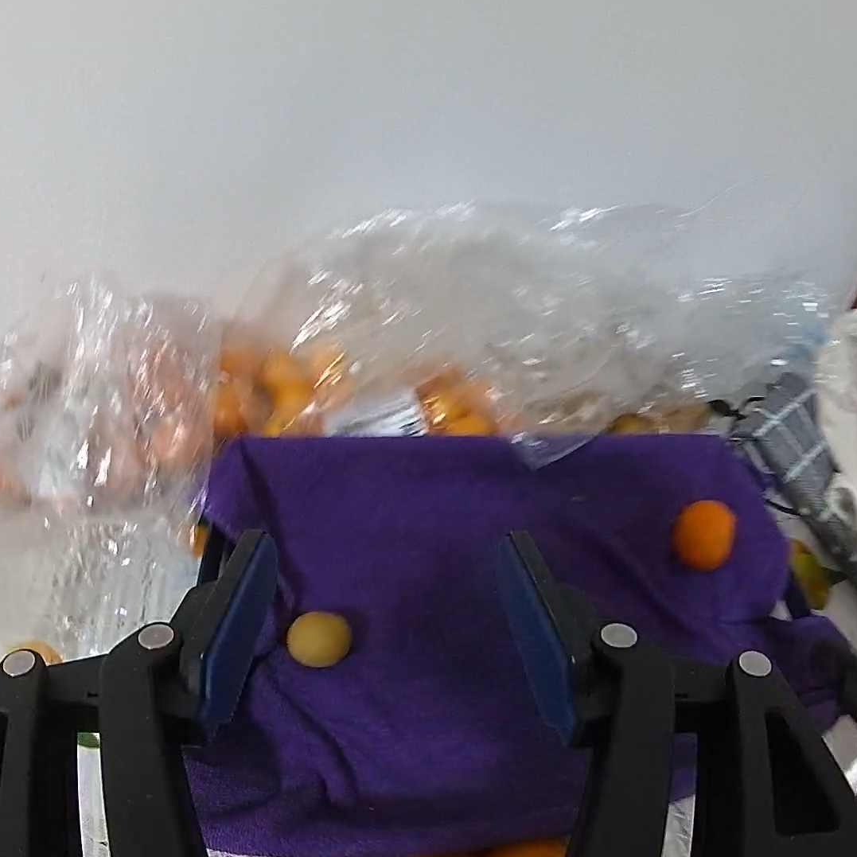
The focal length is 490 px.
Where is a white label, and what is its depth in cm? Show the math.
Position in the image: (392, 414)
Edge pixels: (333, 413), (422, 413)
Apparent size = 422 − 333 = 89 px
Actual size ≈ 5.3 cm
Distance = focal length × actual size / apparent size = 490 × 5.3 / 89 = 29.2 cm
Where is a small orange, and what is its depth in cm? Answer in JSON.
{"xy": [706, 523], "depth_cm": 23.2}
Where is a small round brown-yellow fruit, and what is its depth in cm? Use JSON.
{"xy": [317, 641], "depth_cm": 19.6}
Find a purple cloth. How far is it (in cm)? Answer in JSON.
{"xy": [418, 745], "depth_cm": 17.8}
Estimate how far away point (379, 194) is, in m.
0.292
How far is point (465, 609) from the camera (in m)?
0.231
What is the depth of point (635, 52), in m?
0.231
